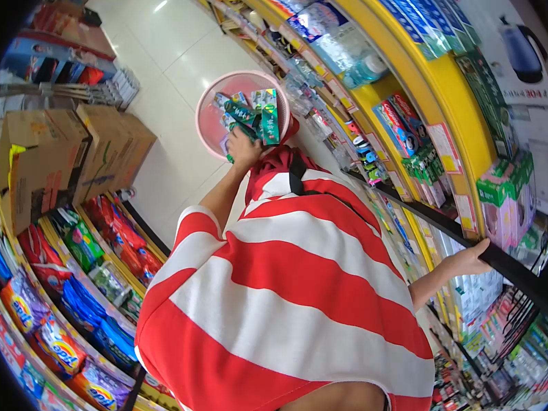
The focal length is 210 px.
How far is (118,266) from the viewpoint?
3.088ft

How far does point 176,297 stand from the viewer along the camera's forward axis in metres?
0.130

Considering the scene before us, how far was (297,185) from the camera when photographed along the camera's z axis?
35.6 cm

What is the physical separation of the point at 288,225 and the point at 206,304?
0.417ft

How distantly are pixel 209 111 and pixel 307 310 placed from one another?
76.3 cm

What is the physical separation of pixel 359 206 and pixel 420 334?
251mm

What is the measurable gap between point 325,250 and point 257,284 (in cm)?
8.2

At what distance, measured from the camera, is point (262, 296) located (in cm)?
15.4

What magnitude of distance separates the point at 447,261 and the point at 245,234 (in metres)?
0.374

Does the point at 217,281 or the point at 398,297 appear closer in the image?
the point at 217,281

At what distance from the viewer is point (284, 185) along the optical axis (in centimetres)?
37.1

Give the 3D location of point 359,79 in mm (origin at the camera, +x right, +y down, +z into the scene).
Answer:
(178, -275, 369)

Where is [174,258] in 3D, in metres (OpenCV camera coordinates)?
(-0.098, 0.051, 0.186)

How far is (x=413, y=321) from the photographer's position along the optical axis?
7.86 inches

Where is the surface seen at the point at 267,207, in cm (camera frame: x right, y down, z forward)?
(-0.9, 0.2, 28.2)

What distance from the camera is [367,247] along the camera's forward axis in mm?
265

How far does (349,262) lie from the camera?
0.700ft

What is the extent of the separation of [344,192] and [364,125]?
250mm

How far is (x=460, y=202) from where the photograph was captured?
26.9cm
